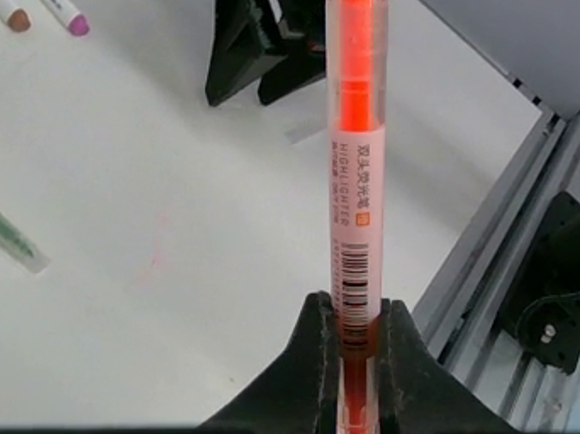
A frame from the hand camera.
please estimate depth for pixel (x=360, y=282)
122 millimetres or so.
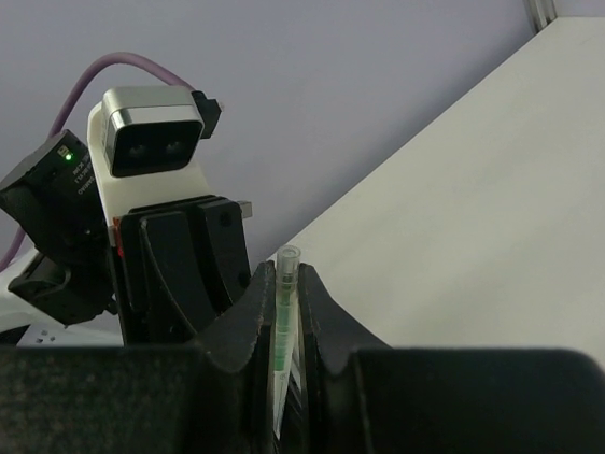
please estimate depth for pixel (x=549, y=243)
475 millimetres or so.
